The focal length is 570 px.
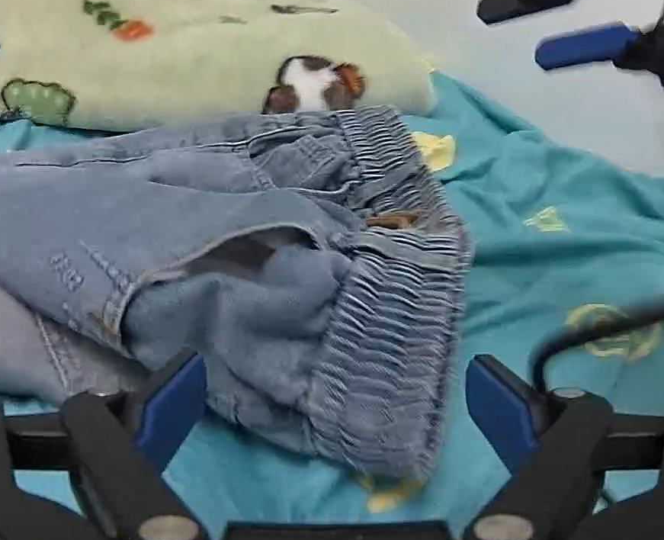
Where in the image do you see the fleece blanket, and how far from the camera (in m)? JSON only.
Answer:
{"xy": [58, 14], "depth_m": 0.491}

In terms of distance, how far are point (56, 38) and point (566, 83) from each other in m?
0.588

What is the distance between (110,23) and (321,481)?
1.637ft

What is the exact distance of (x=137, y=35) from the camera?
52.0 centimetres

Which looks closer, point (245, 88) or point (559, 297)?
point (559, 297)

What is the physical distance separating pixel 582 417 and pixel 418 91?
540 mm

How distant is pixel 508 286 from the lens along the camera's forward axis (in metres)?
0.372

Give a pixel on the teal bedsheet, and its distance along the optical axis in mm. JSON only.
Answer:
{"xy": [591, 258], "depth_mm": 427}

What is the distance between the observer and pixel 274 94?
520mm

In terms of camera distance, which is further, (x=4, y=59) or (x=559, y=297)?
(x=4, y=59)

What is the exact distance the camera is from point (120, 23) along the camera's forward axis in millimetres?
522

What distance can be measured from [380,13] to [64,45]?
64.0cm

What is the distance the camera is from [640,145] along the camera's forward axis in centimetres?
56.0

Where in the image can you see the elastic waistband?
[386,311]

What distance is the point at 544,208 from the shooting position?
47.4 centimetres

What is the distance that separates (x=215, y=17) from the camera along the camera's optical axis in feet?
1.870

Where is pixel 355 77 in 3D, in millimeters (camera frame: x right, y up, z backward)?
(24, 193, -548)

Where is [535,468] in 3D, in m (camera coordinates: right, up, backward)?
(0.029, -0.029, -0.075)

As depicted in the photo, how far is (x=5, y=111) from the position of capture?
0.444m

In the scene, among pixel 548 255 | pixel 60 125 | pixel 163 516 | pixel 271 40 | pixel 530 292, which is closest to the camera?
pixel 163 516
